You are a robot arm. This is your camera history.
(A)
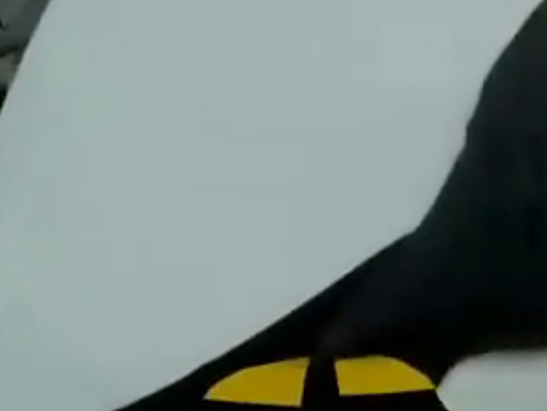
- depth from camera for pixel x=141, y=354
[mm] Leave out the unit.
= 149
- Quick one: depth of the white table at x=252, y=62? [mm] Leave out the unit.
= 228
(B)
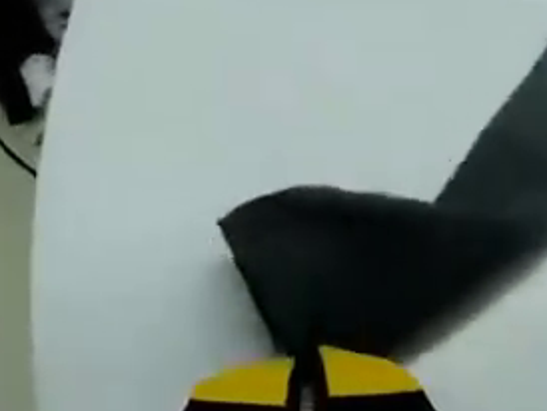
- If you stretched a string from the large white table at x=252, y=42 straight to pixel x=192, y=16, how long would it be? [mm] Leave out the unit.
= 80
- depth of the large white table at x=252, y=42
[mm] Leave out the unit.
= 321
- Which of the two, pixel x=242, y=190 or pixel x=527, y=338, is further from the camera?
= pixel x=242, y=190
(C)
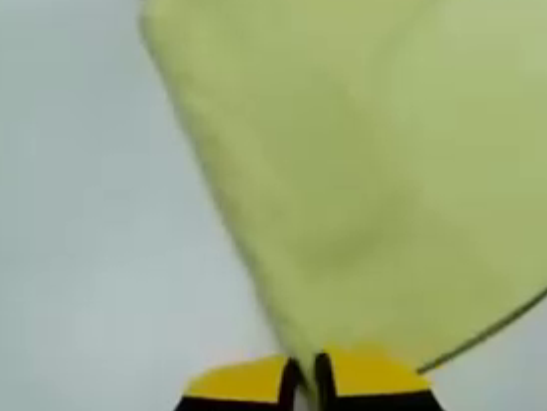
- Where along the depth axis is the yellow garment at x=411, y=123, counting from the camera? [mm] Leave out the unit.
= 176
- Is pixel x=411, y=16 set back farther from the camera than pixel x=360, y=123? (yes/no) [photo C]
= Yes.
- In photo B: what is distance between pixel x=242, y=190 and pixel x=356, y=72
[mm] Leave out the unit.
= 130
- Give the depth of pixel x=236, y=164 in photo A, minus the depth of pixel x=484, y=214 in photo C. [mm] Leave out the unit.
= 33
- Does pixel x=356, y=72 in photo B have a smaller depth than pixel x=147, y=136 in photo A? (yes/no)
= No.
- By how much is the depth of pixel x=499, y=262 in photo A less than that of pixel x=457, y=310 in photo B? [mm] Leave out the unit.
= 62
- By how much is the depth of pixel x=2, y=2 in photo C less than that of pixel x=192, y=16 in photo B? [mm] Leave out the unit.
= 140
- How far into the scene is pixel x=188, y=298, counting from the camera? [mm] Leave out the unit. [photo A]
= 157
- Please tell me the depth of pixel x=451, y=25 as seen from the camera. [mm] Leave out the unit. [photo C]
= 217
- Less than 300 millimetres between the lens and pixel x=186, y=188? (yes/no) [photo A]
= Yes.
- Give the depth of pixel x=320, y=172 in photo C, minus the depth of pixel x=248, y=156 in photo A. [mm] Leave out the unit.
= -27
